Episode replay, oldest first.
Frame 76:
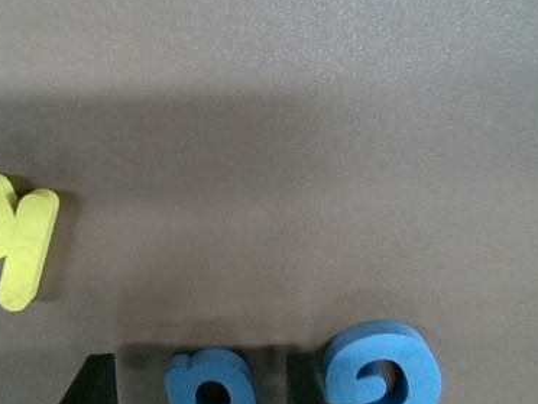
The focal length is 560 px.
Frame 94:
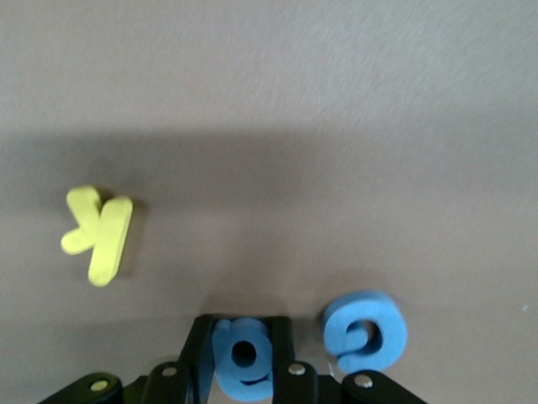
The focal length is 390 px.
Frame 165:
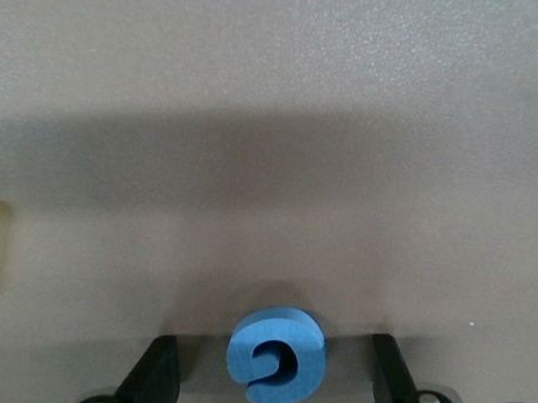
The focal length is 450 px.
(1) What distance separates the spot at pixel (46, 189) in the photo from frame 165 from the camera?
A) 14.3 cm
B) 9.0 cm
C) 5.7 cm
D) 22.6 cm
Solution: A
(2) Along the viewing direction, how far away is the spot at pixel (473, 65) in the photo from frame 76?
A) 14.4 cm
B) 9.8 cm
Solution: A
